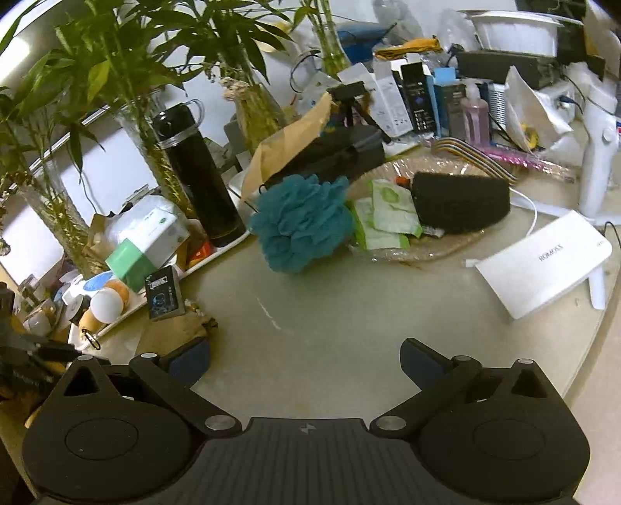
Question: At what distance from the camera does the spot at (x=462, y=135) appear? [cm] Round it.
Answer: 45

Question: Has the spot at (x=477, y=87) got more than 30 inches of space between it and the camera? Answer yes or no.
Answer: No

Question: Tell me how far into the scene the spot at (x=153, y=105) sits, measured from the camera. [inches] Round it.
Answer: 15

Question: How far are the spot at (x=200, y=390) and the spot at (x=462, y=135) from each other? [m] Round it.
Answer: 0.58

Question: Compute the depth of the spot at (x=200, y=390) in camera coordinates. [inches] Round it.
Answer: 11

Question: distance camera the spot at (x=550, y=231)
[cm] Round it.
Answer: 22

